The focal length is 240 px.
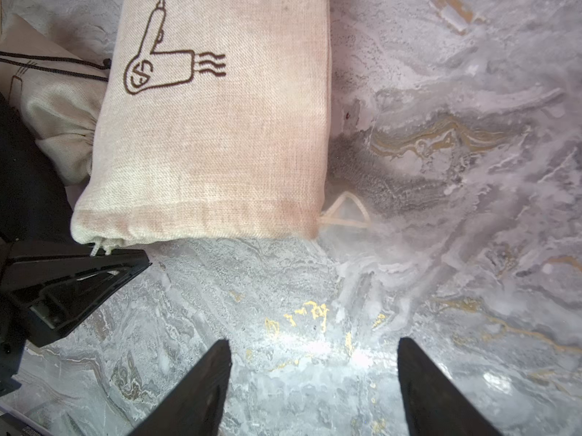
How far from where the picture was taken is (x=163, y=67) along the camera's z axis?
16.6cm

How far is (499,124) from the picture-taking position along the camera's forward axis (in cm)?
13.4

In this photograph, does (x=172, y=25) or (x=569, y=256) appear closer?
(x=569, y=256)

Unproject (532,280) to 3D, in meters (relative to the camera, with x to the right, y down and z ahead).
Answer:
(0.136, 0.033, 0.128)

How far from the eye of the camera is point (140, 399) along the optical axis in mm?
284

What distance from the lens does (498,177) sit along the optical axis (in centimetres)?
13.4

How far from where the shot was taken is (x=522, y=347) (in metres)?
0.130

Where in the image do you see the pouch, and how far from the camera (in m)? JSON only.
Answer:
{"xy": [217, 150], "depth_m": 0.150}

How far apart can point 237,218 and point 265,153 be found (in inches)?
1.53

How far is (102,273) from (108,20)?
0.291 metres

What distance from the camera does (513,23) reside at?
0.428 feet

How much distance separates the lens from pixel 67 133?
0.891 feet

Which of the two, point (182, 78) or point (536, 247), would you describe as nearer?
point (536, 247)

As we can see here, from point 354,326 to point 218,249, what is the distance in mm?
136

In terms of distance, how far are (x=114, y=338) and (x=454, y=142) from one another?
38.9 cm

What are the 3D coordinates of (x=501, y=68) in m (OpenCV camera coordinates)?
(0.124, -0.082, 0.133)

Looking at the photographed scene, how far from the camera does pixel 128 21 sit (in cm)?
18.1

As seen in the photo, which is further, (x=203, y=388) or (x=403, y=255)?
(x=403, y=255)
